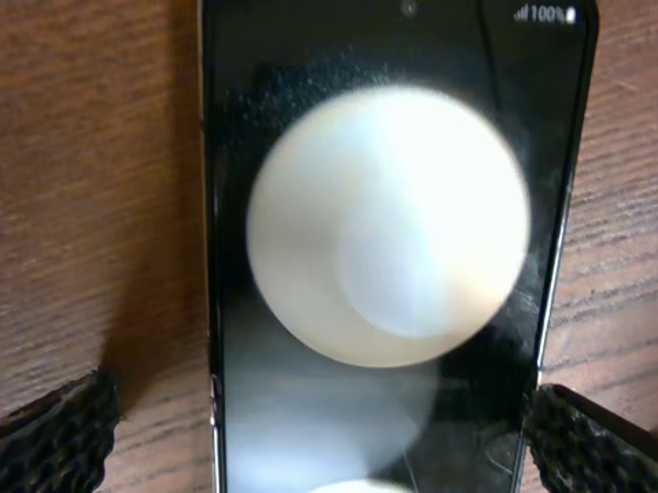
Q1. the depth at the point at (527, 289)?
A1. 9.4 cm or so.

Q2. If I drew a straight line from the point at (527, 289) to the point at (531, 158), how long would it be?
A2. It comes to 2.8 cm.

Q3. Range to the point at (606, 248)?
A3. The depth is 9.8 cm.

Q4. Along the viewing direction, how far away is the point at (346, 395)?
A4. It's about 9.6 cm away.

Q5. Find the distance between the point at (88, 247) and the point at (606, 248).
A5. 11.0 cm or so.

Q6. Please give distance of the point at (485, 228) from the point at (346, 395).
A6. They're about 4.6 cm apart.

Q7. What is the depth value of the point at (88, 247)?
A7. 8.9 cm.

